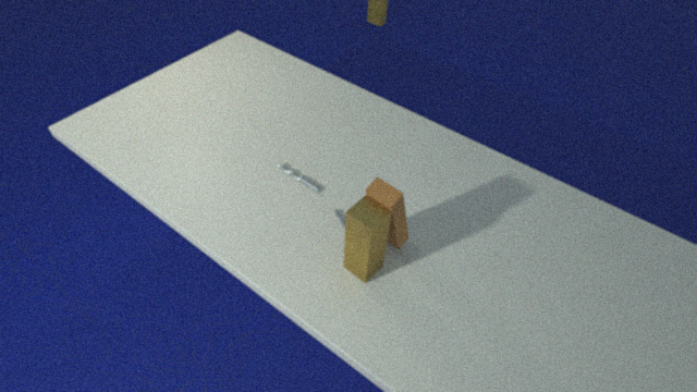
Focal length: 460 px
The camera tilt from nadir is 42 deg.
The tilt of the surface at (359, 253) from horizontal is 90 deg.
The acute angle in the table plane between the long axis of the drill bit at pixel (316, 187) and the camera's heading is 53 deg.
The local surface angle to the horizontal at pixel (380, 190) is 18 deg.
